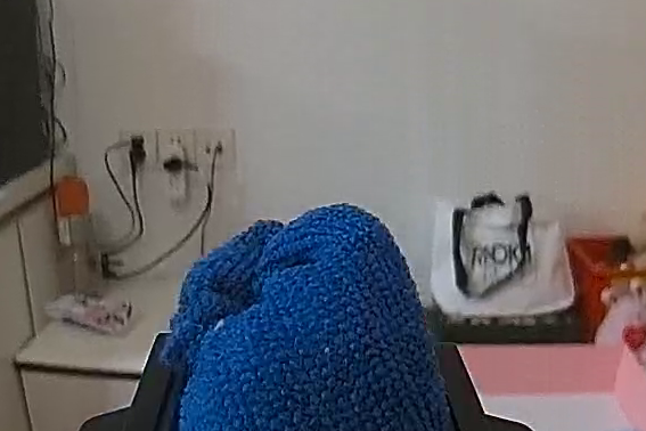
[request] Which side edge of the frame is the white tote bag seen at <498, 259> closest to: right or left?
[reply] right
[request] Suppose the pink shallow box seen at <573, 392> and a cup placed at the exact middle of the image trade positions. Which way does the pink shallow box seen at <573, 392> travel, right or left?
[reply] left
